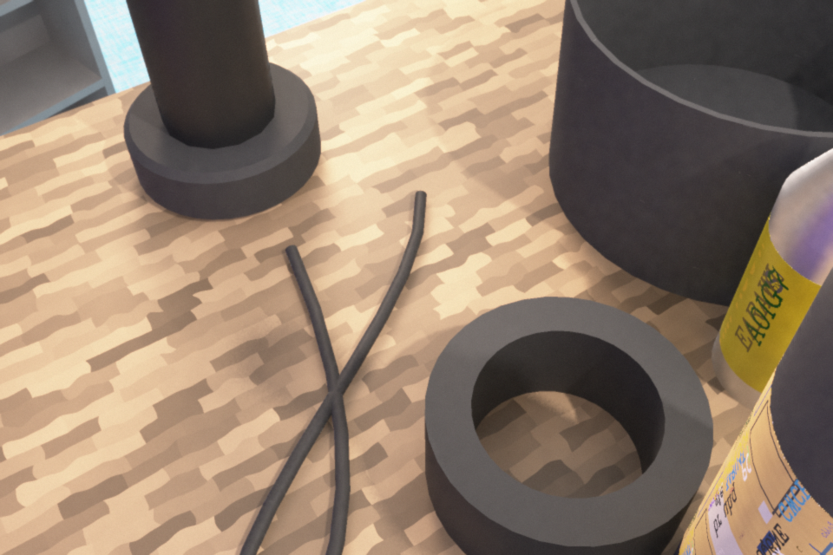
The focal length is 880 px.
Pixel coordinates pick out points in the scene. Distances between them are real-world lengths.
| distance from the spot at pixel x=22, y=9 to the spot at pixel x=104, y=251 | 51 inches |
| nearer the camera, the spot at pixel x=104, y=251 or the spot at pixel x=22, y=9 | the spot at pixel x=104, y=251 |
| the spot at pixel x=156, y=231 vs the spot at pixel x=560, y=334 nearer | the spot at pixel x=560, y=334 |
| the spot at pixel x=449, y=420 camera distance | 14 inches |
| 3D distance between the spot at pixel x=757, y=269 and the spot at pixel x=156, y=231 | 12 inches |
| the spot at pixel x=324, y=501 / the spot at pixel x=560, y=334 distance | 5 inches |
